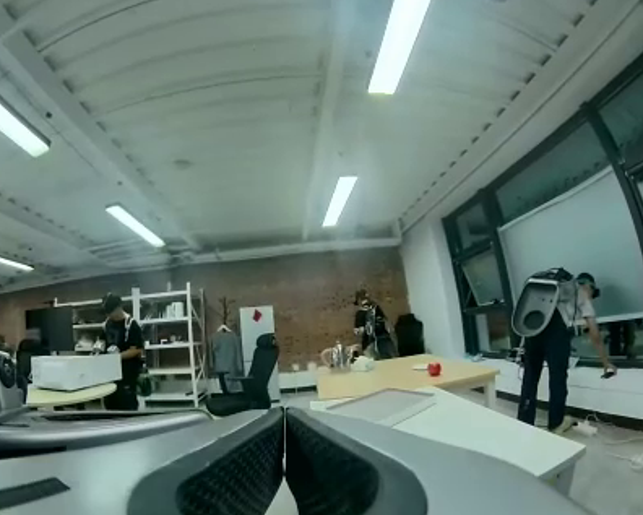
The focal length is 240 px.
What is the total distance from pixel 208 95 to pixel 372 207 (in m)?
2.924

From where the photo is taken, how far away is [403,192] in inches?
144.02

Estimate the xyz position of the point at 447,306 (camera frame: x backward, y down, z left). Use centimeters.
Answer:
(-349.1, 68.6, -189.8)

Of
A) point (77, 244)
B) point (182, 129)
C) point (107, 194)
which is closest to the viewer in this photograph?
point (182, 129)

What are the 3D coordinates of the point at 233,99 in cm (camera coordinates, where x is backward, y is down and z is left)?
(-173.4, -127.3, 66.0)

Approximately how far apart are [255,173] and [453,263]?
314.4 cm

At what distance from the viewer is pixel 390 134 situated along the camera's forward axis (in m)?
2.434

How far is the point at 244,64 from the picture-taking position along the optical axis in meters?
1.467

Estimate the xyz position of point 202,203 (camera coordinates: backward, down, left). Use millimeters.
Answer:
(-3097, -766, 1599)

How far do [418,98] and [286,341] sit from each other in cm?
386.2

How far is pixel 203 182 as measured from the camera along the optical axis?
8.793 ft

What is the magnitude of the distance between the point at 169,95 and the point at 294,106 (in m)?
0.996

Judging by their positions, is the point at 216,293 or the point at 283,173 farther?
the point at 216,293

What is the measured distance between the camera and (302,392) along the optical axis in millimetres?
3768

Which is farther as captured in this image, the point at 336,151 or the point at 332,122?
the point at 336,151

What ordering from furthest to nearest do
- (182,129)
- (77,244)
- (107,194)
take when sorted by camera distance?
(77,244)
(107,194)
(182,129)

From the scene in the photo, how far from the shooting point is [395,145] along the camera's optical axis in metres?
2.608

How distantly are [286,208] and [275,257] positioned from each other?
1.155 meters

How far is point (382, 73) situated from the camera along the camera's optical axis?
53.77 inches

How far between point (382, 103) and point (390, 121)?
0.261 m

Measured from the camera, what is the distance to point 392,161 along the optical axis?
288.6cm

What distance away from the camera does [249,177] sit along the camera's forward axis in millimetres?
2785
